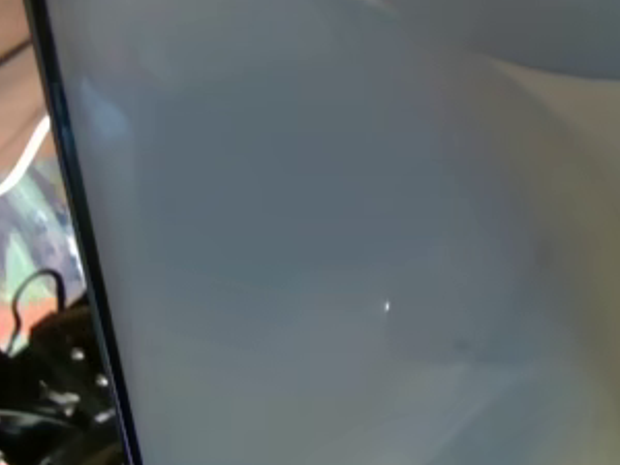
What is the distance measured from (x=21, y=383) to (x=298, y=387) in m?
0.483

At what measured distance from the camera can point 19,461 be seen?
0.516 metres

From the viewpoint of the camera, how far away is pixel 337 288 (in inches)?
2.83

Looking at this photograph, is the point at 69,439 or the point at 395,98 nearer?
the point at 395,98

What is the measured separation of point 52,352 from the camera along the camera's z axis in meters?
0.424

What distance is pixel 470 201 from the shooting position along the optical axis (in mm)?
66

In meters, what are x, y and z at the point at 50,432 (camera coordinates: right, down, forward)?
(-0.181, 0.143, 0.514)

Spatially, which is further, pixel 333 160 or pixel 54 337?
pixel 54 337

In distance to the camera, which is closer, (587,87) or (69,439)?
(587,87)

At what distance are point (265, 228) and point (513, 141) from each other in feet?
0.087

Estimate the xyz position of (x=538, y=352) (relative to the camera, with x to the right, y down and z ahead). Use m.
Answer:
(0.025, 0.013, 0.071)

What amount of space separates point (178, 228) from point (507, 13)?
0.039 metres

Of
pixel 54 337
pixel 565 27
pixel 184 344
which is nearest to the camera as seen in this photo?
pixel 565 27

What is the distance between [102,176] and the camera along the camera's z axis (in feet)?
0.235

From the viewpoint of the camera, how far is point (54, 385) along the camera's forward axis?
19.35 inches

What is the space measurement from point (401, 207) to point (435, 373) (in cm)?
2.0

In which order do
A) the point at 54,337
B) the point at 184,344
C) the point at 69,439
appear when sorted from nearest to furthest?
the point at 184,344, the point at 54,337, the point at 69,439

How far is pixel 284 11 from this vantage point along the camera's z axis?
0.204 ft

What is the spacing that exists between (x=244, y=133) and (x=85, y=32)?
0.017m

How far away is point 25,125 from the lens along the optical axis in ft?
2.217

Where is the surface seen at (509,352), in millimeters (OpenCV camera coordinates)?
(22, 13, 72)

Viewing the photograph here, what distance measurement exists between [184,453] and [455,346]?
3.6cm

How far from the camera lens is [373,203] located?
0.068 metres
